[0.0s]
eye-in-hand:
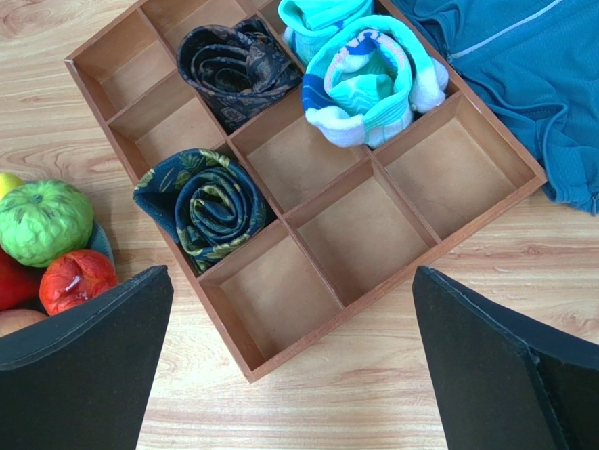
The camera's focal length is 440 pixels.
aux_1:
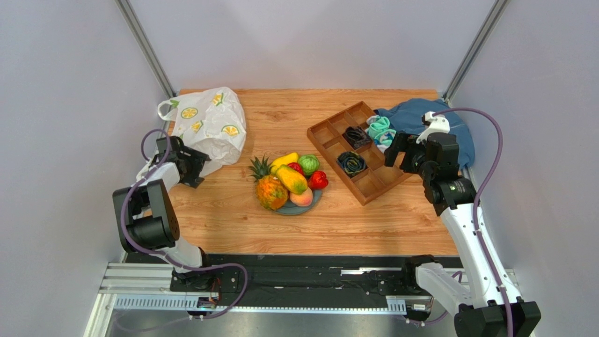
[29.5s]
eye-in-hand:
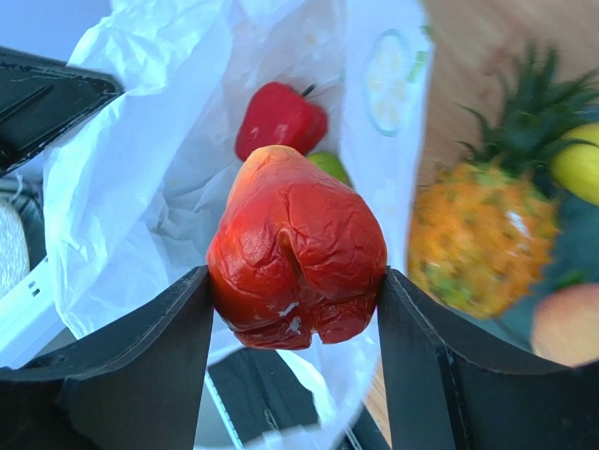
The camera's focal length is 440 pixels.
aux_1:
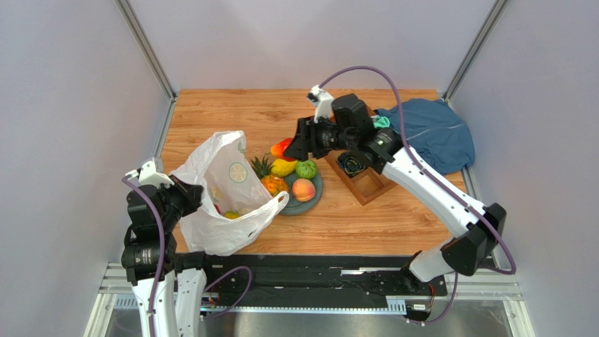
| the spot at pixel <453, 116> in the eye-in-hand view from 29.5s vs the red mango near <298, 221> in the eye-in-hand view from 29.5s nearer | the red mango near <298, 221> in the eye-in-hand view from 29.5s |
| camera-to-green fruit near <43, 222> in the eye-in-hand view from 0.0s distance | 33.8 centimeters |
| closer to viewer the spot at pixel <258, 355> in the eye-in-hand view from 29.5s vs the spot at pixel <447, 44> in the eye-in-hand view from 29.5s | the spot at pixel <447, 44> in the eye-in-hand view from 29.5s |
